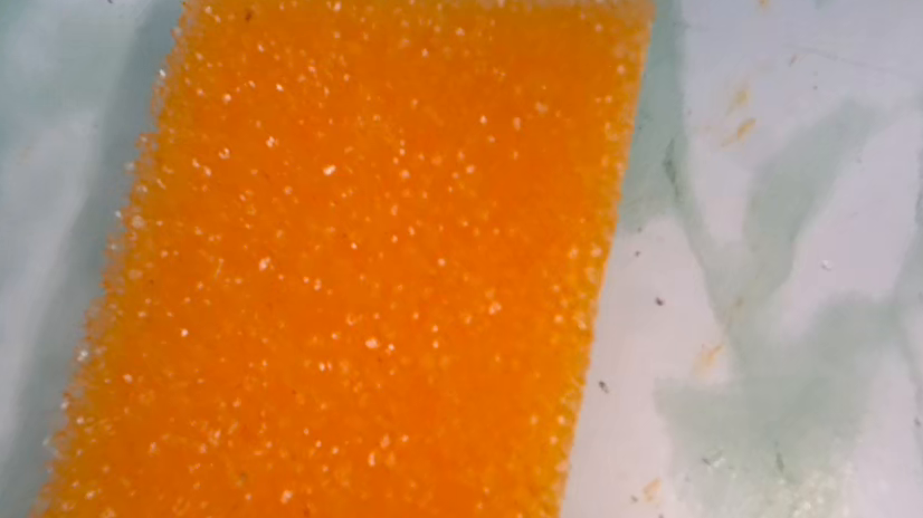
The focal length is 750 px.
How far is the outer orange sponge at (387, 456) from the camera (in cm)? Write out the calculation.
True size: about 7.1 cm
Edges: (71, 394), (560, 491)
Size in the image = sqrt((560 - 71)^2 + (491 - 394)^2) = 499 px
Depth = focal length * true size / size in the image = 750 * 7.1 / 499 = 10.7 cm
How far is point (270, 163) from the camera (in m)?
0.110
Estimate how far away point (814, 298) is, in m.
0.134
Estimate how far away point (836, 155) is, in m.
0.141
